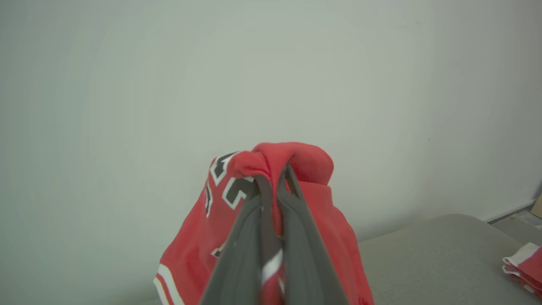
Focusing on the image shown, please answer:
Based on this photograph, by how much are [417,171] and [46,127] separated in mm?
972

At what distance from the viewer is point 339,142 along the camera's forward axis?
1.794 ft

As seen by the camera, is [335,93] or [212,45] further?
[335,93]

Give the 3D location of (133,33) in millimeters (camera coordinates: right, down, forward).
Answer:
(-251, -234, 361)

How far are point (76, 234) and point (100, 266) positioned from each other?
4.19 inches

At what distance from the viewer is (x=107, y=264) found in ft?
1.631

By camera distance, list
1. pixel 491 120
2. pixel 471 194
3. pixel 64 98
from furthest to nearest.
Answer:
pixel 471 194 → pixel 491 120 → pixel 64 98

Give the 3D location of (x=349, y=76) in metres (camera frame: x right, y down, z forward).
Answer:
(0.193, -0.205, 0.491)

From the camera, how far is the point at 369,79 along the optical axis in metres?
0.507

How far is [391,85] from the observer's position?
528mm

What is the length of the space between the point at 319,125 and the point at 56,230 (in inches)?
26.23

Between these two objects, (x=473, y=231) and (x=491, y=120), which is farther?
(x=491, y=120)

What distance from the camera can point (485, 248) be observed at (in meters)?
0.464

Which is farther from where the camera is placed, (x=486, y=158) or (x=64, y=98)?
(x=486, y=158)

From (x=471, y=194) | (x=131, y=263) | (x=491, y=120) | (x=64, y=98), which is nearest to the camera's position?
(x=64, y=98)

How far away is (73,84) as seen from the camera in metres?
0.364

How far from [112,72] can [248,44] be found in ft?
0.875

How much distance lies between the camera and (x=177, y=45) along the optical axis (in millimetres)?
386

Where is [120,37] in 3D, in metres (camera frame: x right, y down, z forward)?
(-0.273, -0.226, 0.358)

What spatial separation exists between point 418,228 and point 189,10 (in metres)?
0.759

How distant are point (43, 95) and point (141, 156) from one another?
202 millimetres

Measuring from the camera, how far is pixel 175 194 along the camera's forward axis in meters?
0.482

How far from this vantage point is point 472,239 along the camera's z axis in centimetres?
49.7
